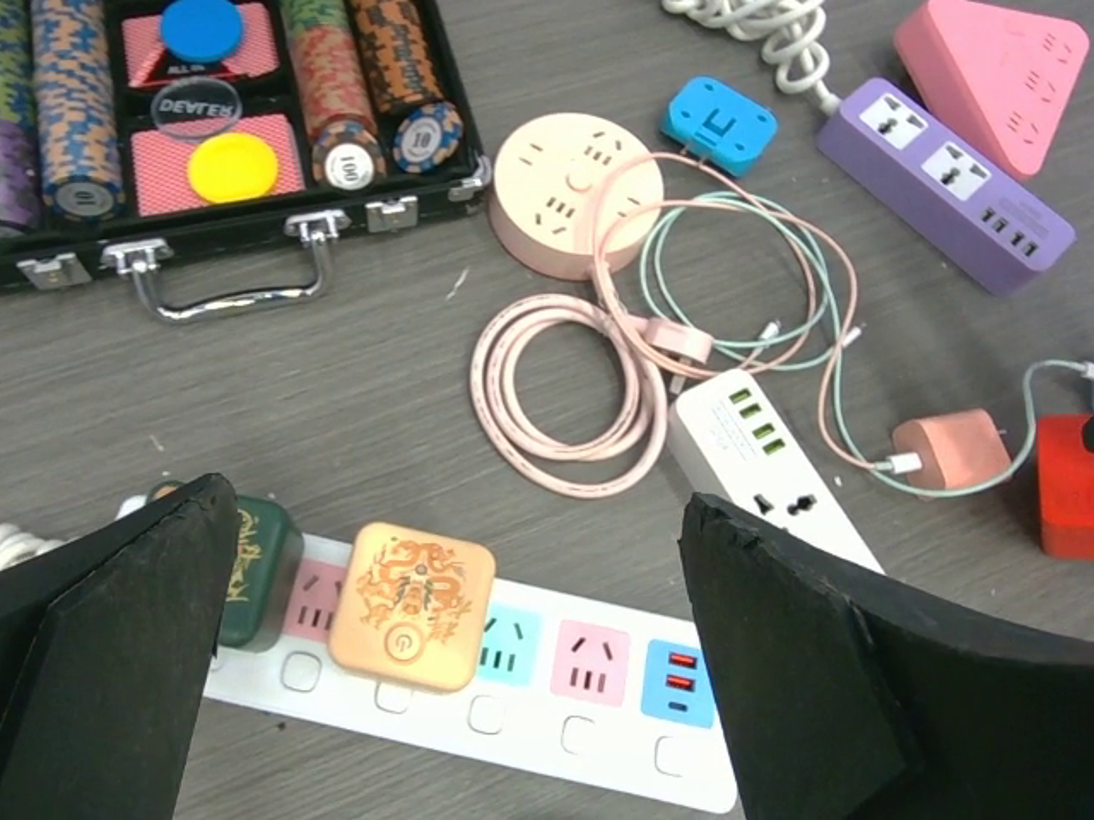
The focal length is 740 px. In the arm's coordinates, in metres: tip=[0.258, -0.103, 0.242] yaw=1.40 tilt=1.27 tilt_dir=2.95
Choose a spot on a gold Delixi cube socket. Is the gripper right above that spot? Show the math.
Gold Delixi cube socket: at (407, 632)
Where the gripper would land: (438, 604)
Offset right in the image ≈ -0.011 m
Offset up in the image ≈ -0.011 m
Image right, in the arm's axes = (cos(yaw), sin(yaw)) = (cos(1.40), sin(1.40)) = (0.170, 0.985)
Image up, in the arm's axes = (-sin(yaw), cos(yaw)) = (-0.985, 0.170)
Move = offset right × image right + offset up × image up = -0.011 × (0.170, 0.985) + (-0.011) × (-0.985, 0.170) = (0.009, -0.013) m
Target = tip + move = (0.258, -0.103) + (0.009, -0.013) = (0.267, -0.116) m
Length of the move = √(0.009² + (-0.013)²) = 0.016 m
Lined up (within 0.02 m)? 0.016 < 0.02, so yes
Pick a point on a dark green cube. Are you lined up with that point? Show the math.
Dark green cube: at (270, 538)
Where the gripper would land: (438, 604)
Offset right in the image ≈ -0.065 m
Offset up in the image ≈ 0.024 m
Image right, in the arm's axes = (cos(yaw), sin(yaw)) = (cos(1.40), sin(1.40)) = (0.170, 0.985)
Image up, in the arm's axes = (-sin(yaw), cos(yaw)) = (-0.985, 0.170)
Move = offset right × image right + offset up × image up = -0.065 × (0.170, 0.985) + 0.024 × (-0.985, 0.170) = (-0.035, -0.060) m
Target = tip + move = (0.258, -0.103) + (-0.035, -0.060) = (0.223, -0.163) m
Length of the move = √((-0.035)² + (-0.060)²) = 0.069 m
Lined up (within 0.02 m)? 0.069 ≥ 0.02, so no
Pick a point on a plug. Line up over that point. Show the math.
Plug: at (718, 123)
Where the gripper would land: (438, 604)
Offset right in the image ≈ 0.173 m
Offset up in the image ≈ 0.306 m
Image right, in the arm's axes = (cos(yaw), sin(yaw)) = (cos(1.40), sin(1.40)) = (0.170, 0.985)
Image up, in the arm's axes = (-sin(yaw), cos(yaw)) = (-0.985, 0.170)
Move = offset right × image right + offset up × image up = 0.173 × (0.170, 0.985) + 0.306 × (-0.985, 0.170) = (-0.272, 0.222) m
Target = tip + move = (0.258, -0.103) + (-0.272, 0.222) = (-0.014, 0.119) m
Length of the move = √((-0.272)² + 0.222²) = 0.351 m
Lined up before the move (within 0.02 m)? 0.351 ≥ 0.02, so no
